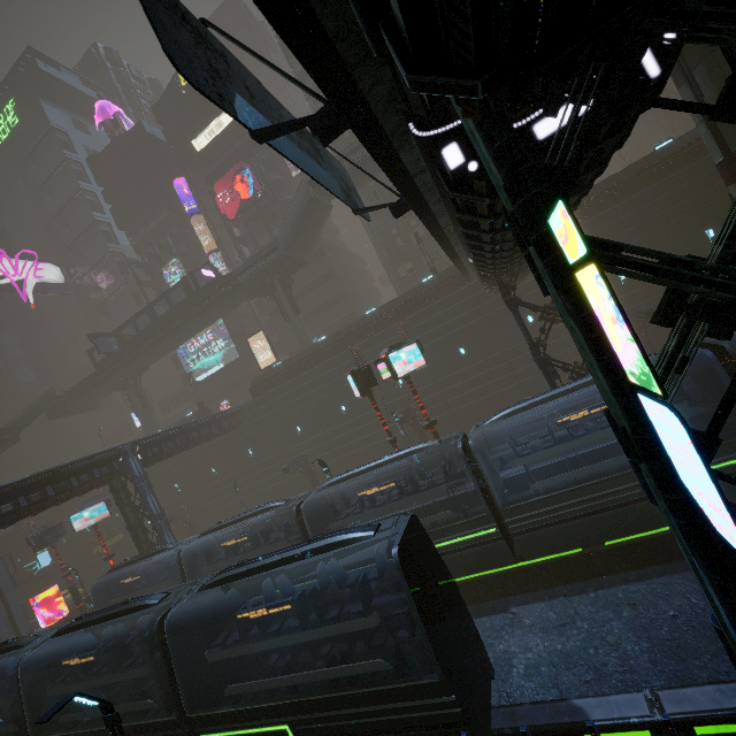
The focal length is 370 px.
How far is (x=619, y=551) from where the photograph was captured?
13.4m

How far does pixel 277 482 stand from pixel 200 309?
2026 cm

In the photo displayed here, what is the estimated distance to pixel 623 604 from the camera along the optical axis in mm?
11242

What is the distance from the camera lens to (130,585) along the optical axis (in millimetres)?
21938

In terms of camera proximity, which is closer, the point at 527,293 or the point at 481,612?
the point at 481,612

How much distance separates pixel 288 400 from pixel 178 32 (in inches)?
1294

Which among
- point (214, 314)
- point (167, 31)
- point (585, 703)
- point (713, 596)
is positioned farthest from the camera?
point (214, 314)

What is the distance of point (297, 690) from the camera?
389 inches

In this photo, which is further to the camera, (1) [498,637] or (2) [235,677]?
(1) [498,637]

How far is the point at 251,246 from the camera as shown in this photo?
49.5 meters

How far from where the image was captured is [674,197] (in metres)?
24.7

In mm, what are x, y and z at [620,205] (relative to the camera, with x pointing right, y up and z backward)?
(17674, 11393, -25766)

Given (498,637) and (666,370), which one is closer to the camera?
(666,370)

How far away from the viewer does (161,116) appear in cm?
5003

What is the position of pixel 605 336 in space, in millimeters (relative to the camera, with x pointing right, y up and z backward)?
(2290, 305, -3549)

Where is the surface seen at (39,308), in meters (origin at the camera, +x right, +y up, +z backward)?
(-66.75, 12.04, -74.81)

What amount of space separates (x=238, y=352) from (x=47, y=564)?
40271 millimetres

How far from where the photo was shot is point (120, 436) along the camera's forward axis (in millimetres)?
67000

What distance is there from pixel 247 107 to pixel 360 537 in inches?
366

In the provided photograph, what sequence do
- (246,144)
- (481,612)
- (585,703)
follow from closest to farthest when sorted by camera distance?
(585,703), (481,612), (246,144)

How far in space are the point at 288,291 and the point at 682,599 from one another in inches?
1452

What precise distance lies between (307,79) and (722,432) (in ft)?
163

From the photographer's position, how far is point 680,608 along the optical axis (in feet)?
33.8
